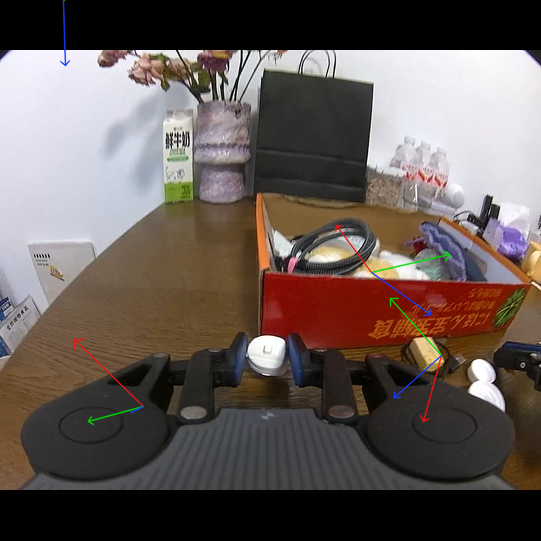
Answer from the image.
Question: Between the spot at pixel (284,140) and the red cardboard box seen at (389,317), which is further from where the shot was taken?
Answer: The spot at pixel (284,140).

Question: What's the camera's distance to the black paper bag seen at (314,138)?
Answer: 49.1 centimetres.

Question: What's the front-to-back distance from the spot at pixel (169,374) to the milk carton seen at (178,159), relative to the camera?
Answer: 43.1 centimetres.

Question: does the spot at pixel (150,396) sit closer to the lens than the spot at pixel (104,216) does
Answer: Yes.

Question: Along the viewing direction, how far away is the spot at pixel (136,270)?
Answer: 28.9 centimetres.

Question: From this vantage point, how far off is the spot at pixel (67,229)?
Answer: 69.7 centimetres.

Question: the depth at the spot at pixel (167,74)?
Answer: 36.6 centimetres.

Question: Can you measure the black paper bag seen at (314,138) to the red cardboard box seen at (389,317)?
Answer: 46.0 centimetres.

